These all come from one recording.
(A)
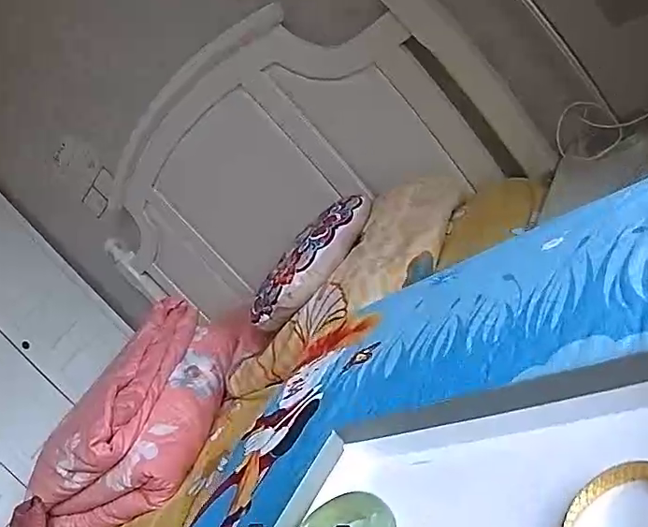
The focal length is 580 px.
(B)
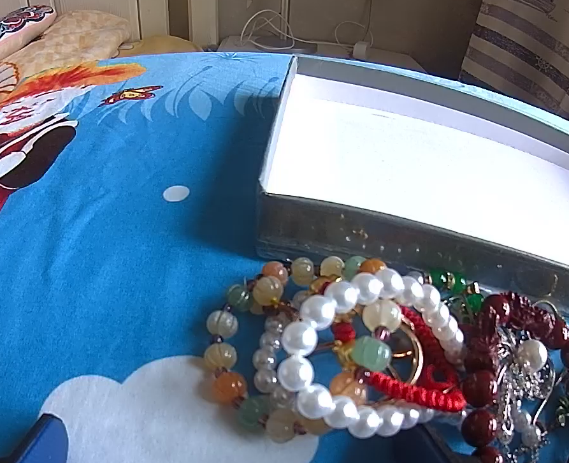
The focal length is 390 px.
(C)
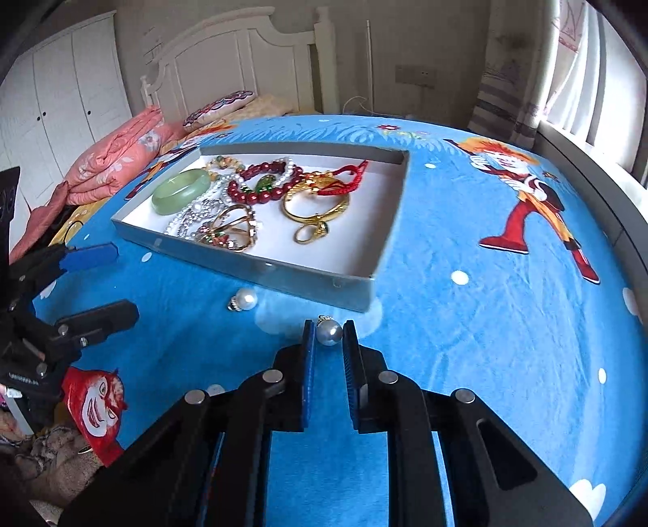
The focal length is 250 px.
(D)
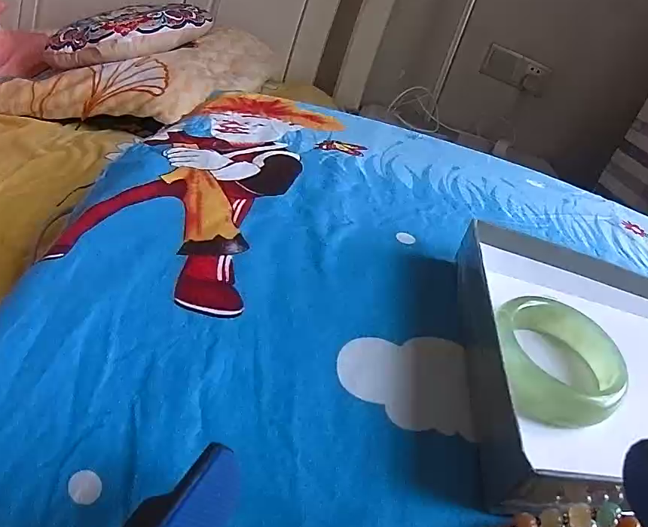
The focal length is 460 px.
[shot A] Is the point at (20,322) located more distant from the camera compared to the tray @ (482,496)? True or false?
true
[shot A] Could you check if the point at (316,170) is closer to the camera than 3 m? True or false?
true
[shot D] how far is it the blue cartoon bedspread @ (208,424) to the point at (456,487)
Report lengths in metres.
The estimated distance from the point at (456,487) to the blue cartoon bedspread @ (208,424) is 0.09 m.
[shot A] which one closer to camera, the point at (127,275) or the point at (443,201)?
Between the point at (127,275) and the point at (443,201), the one closer to the camera is the point at (443,201).
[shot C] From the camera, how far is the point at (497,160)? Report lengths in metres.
Seen from the camera, the point at (497,160) lies at a depth of 0.28 m.
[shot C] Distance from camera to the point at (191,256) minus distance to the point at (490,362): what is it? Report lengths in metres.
The offset in depth of the point at (191,256) relative to the point at (490,362) is 0.06 m.
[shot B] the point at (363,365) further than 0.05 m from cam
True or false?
true
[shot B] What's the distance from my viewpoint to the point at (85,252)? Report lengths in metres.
The point at (85,252) has a depth from the camera of 0.15 m.
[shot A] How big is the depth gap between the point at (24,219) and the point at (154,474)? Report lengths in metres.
The extra depth of the point at (24,219) over the point at (154,474) is 1.23 m.
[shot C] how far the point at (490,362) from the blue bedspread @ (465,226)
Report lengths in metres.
Going straight from the point at (490,362) to the blue bedspread @ (465,226) covers 0.12 m.
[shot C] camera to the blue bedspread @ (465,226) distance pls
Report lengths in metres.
The distance from the camera to the blue bedspread @ (465,226) is 0.18 m.
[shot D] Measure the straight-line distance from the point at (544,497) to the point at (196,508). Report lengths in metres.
Measured in 3D, the distance from the point at (544,497) to the point at (196,508) is 0.11 m.
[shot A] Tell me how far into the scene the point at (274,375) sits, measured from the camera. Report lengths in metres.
The depth of the point at (274,375) is 1.20 m.
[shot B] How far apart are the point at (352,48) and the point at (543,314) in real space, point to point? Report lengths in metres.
The segment joining the point at (352,48) and the point at (543,314) has a length of 0.94 m.
